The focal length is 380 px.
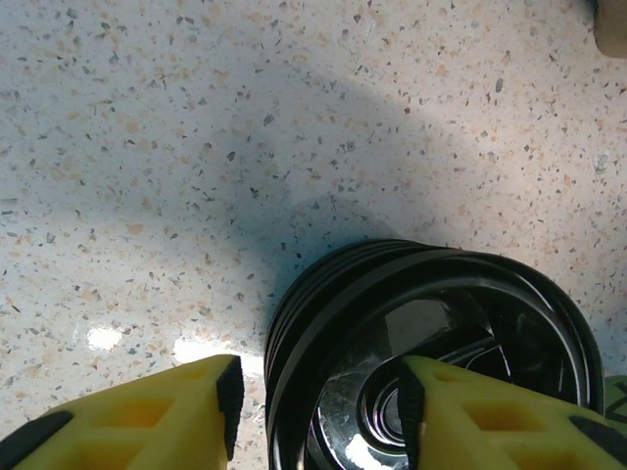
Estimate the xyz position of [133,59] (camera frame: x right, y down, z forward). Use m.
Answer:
(-0.060, -0.059, 0.126)

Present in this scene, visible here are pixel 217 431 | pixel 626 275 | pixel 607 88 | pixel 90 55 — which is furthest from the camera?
pixel 626 275

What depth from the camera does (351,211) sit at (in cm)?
15.1

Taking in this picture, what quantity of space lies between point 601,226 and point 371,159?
11.9 centimetres

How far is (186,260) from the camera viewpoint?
0.142m

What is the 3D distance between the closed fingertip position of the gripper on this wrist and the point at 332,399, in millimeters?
12

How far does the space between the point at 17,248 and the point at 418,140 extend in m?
0.151

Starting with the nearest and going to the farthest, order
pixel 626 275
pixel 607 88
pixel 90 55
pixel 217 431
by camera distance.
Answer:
pixel 217 431, pixel 90 55, pixel 607 88, pixel 626 275

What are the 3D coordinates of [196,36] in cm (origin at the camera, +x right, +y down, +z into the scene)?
(-4.0, -6.7, 12.9)

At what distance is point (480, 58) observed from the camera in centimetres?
15.1

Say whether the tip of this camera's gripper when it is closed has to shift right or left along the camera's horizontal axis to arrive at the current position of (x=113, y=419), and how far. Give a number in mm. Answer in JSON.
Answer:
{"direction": "left", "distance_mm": 35}

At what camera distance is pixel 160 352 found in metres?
0.146

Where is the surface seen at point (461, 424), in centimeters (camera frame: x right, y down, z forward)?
(2.4, 3.0, 6.0)

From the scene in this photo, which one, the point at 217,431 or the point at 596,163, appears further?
the point at 596,163

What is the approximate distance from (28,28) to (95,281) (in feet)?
0.277

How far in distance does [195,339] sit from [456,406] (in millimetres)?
109

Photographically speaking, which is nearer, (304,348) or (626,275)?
(304,348)

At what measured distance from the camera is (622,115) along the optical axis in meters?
0.169

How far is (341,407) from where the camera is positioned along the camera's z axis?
0.336 feet

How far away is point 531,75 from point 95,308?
7.66 inches

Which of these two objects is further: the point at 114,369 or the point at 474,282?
the point at 114,369

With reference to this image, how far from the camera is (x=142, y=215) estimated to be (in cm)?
13.6

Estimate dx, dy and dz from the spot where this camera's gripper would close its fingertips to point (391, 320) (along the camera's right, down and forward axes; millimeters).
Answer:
(19, -11, 8)

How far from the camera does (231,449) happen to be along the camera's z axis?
0.086m

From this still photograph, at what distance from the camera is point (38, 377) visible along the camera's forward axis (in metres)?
0.138

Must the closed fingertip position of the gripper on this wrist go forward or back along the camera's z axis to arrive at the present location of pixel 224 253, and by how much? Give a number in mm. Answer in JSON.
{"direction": "forward", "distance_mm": 51}

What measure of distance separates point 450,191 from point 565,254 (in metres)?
0.069
